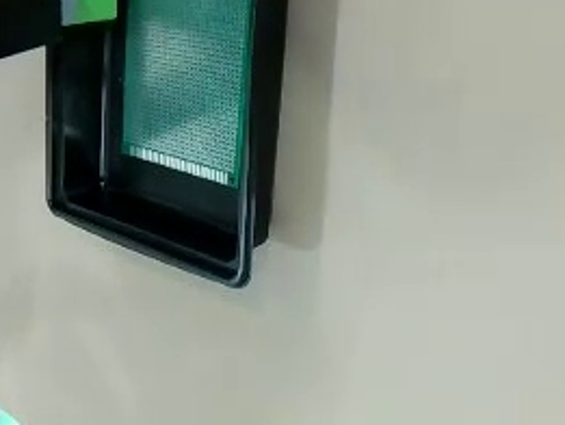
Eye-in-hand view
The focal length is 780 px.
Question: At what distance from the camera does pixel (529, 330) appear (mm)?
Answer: 268 mm.

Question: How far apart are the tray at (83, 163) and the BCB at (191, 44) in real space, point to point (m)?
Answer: 0.09 m.

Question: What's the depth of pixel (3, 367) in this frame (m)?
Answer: 0.53 m.

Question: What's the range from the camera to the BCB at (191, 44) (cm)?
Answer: 35 cm.

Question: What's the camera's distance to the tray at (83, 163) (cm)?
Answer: 39 cm.

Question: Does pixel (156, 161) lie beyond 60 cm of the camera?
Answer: No.

